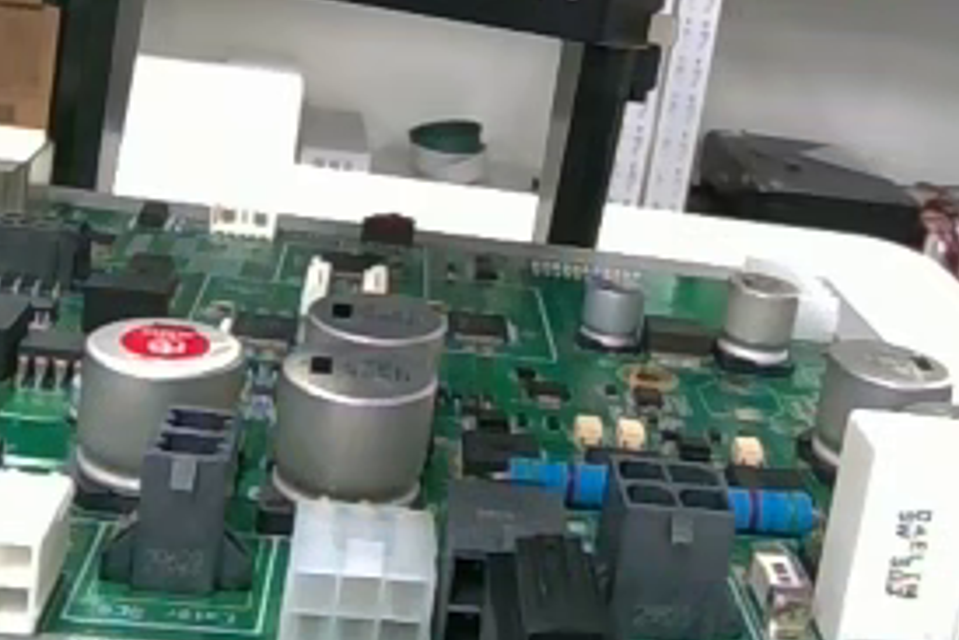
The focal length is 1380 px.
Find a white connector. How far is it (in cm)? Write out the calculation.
Pixel: (358, 624)
Edge pixels: (286, 577), (436, 590)
Size in the image = √((436 − 286)² + (590 − 577)²) = 151 px
Actual size ≈ 1.5 cm
Depth = focal length × actual size ÷ size in the image = 1380 × 1.5 ÷ 151 = 13.7 cm
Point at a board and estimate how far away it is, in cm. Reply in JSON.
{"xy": [652, 410], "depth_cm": 21.7}
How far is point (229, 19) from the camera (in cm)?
267.5
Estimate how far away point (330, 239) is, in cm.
26.7
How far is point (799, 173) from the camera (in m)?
2.780
